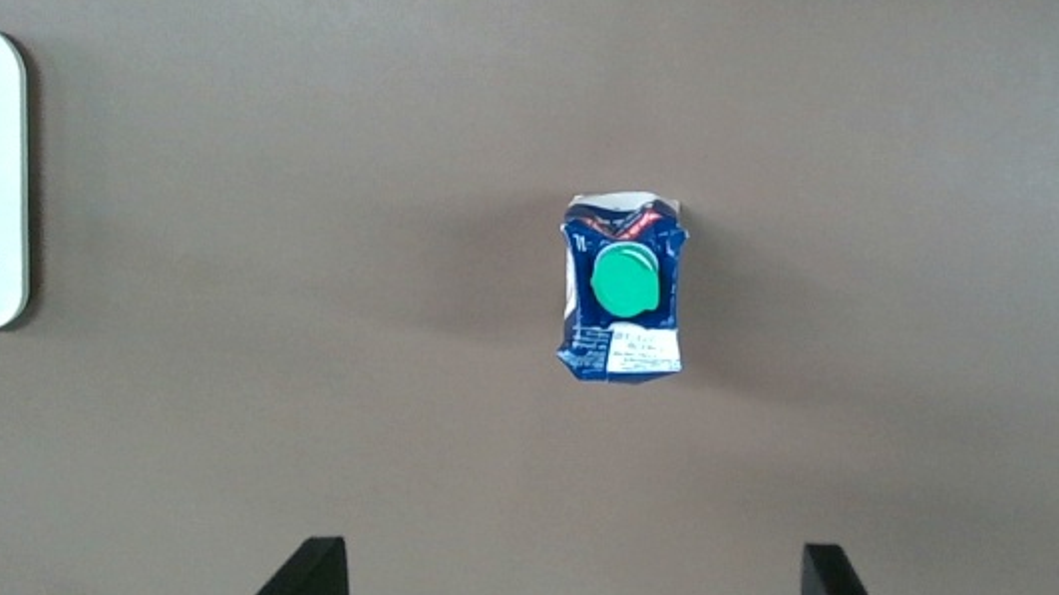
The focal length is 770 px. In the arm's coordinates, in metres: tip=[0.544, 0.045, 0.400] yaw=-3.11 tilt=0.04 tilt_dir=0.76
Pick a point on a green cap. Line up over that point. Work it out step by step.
Green cap: pixel (625, 268)
Where the gripper would land: (619, 344)
Offset right in the picture ≈ 0.004 m
Offset up in the picture ≈ 0.037 m
Picture right, in the arm's axes = (cos(yaw), sin(yaw)) = (cos(-3.11), sin(-3.11)) = (-1.000, -0.032)
Picture up, in the arm's axes = (-sin(yaw), cos(yaw)) = (0.032, -1.000)
Move = offset right × picture right + offset up × picture up = 0.004 × (-1.000, -0.032) + 0.037 × (0.032, -1.000) = (-0.003, -0.037) m
Target = tip + move = (0.544, 0.045) + (-0.003, -0.037) = (0.541, 0.008) m
Distance to move = √((-0.003)² + (-0.037)²) = 0.037 m
Already lined up (within 0.02 m)? 0.037 ≥ 0.02, so no
